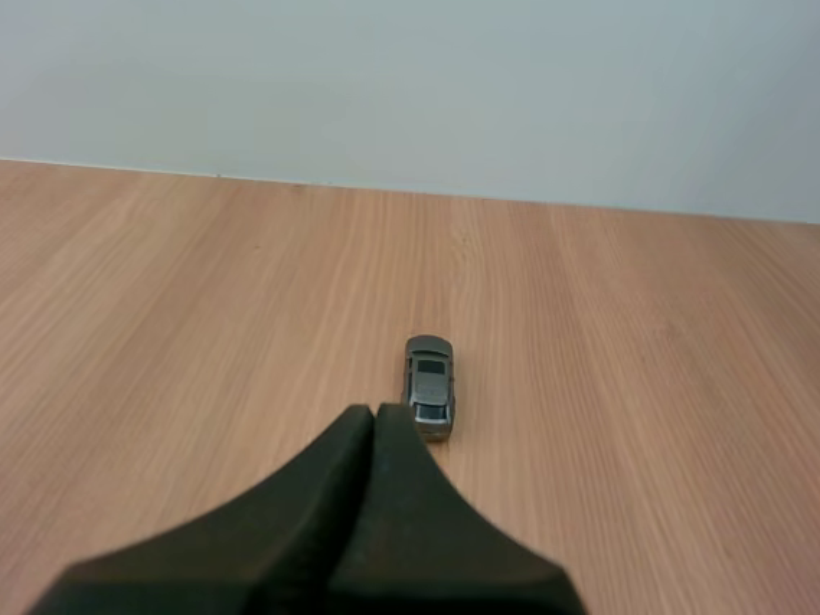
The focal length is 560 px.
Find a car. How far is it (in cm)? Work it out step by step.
Position in the image: (430, 355)
Edge pixels: (404, 388), (453, 388)
Size in pixels = 453 - 404 = 49 px
Physical size: about 2.4 cm
Depth = focal length * physical size / size in pixels = 560 * 2.4 / 49 = 27.4 cm
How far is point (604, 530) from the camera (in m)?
0.24
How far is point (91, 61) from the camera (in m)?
0.43
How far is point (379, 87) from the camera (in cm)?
43.9
